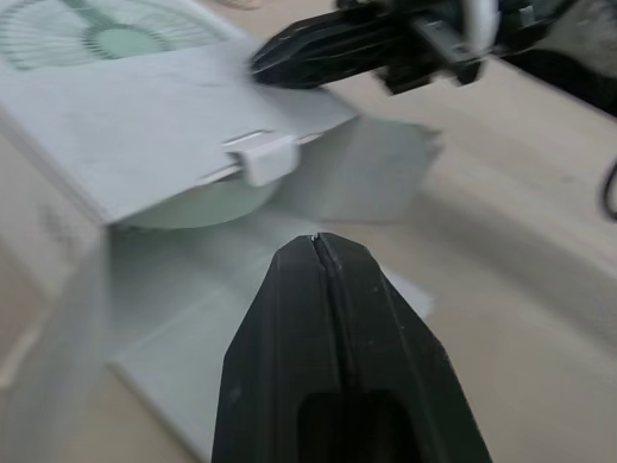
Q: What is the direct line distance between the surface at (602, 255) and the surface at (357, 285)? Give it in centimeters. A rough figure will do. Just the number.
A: 39
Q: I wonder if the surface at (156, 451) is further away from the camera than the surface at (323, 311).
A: yes
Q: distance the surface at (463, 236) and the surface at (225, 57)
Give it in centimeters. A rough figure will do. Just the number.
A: 21
